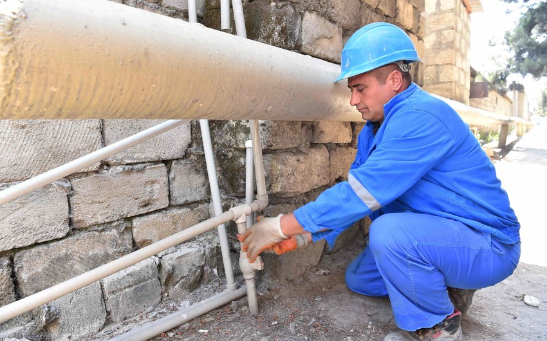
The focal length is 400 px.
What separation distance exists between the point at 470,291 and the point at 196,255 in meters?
1.40

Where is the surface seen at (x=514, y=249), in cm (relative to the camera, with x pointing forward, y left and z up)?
(182, -109, -36)

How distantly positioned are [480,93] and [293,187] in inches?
353

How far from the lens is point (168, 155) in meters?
2.16

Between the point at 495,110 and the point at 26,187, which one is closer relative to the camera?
the point at 26,187

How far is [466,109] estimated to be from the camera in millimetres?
5188

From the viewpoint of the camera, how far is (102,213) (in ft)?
6.21

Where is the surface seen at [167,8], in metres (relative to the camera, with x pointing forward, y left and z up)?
(2.12, 0.56, 0.86)

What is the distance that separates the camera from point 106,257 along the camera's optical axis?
192 centimetres

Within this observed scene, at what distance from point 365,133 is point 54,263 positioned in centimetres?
157

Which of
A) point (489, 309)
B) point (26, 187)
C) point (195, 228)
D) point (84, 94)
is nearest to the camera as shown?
point (84, 94)

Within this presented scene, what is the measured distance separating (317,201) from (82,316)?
116 cm

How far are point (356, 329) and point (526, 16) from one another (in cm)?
1449

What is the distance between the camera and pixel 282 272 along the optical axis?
223 cm

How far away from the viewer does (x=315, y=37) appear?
228 cm

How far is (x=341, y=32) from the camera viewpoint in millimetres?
2539

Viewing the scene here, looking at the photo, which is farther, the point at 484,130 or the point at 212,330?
the point at 484,130

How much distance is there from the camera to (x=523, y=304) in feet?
7.09

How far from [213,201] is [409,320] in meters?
1.07

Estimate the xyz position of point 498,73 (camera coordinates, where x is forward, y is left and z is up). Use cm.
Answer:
(1514, -845, 366)

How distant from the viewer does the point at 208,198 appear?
2.37m

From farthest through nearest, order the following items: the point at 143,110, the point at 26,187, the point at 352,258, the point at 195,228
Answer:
1. the point at 352,258
2. the point at 195,228
3. the point at 26,187
4. the point at 143,110

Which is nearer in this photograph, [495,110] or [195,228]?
[195,228]
